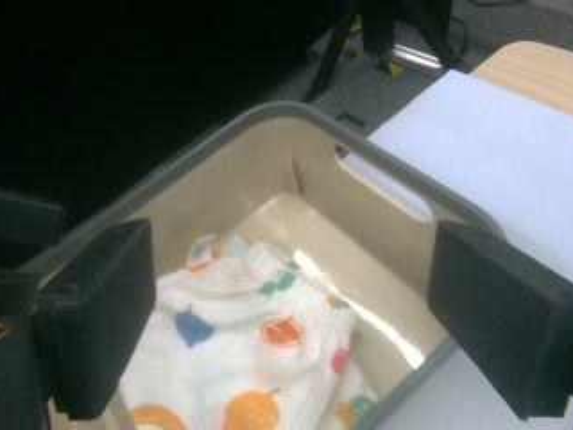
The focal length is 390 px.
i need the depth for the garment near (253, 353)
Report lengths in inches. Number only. 9.8
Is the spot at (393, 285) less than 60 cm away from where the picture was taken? Yes.
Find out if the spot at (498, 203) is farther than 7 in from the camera Yes.
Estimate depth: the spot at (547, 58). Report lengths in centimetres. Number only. 39.3
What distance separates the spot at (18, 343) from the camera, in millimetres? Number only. 54
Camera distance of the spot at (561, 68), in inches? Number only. 15.0
